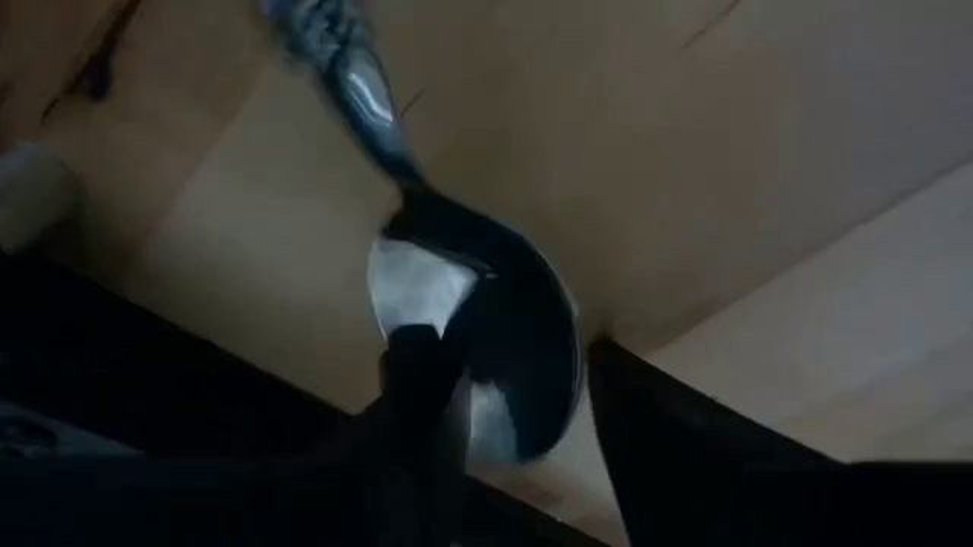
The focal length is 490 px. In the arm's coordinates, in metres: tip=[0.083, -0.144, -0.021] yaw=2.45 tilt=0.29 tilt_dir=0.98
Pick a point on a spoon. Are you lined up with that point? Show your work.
Spoon: pixel (473, 342)
Where the gripper would land: (534, 361)
Offset right in the picture ≈ -0.013 m
Offset up in the picture ≈ 0.006 m
Picture right, in the arm's axes = (cos(yaw), sin(yaw)) = (cos(2.45), sin(2.45)) = (-0.770, 0.638)
Picture up, in the arm's axes = (-sin(yaw), cos(yaw)) = (-0.638, -0.770)
Move = offset right × picture right + offset up × picture up = -0.013 × (-0.770, 0.638) + 0.006 × (-0.638, -0.770) = (0.006, -0.013) m
Target = tip + move = (0.083, -0.144) + (0.006, -0.013) = (0.089, -0.157) m
Distance to move = √(0.006² + (-0.013)²) = 0.014 m
Lined up (within 0.02 m)? 0.014 < 0.02, so yes
